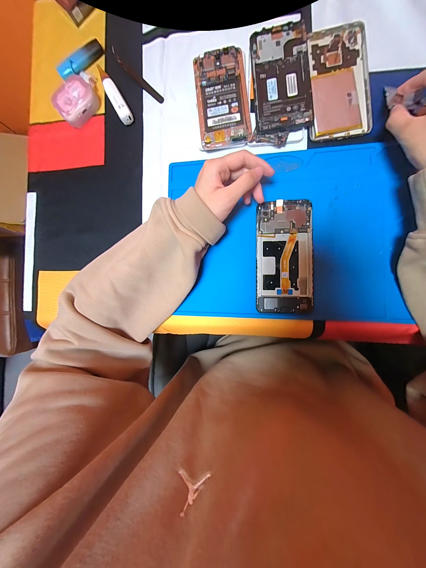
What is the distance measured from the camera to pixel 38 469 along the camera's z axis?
0.150m

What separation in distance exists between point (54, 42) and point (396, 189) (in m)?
0.617

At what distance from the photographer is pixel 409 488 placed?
17.9 centimetres

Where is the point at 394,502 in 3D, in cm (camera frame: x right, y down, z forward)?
(16.0, 19.2, 16.8)

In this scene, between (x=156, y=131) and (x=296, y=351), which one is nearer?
(x=156, y=131)

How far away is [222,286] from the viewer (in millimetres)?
271

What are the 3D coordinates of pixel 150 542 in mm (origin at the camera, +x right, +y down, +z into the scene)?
(-45, 186, 137)

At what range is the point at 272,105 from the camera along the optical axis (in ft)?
0.848

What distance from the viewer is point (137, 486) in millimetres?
160

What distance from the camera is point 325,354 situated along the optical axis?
0.368 metres

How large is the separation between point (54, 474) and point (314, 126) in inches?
17.95

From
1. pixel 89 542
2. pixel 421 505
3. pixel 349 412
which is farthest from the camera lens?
pixel 349 412

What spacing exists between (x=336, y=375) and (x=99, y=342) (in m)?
0.385

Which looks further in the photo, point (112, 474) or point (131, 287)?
point (131, 287)

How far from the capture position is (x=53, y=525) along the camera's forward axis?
125mm

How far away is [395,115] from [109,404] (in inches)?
17.97

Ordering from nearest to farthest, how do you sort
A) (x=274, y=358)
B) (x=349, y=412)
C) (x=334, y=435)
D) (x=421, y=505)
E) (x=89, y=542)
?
1. (x=89, y=542)
2. (x=421, y=505)
3. (x=334, y=435)
4. (x=349, y=412)
5. (x=274, y=358)

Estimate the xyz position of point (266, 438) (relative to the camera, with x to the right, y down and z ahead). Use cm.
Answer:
(6.1, 17.5, 21.7)

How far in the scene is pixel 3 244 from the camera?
2.015 feet

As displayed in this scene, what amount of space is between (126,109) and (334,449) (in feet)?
1.725

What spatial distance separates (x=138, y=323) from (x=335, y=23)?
491mm

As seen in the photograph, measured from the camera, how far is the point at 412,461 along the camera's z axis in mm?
201

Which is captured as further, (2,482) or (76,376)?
(76,376)
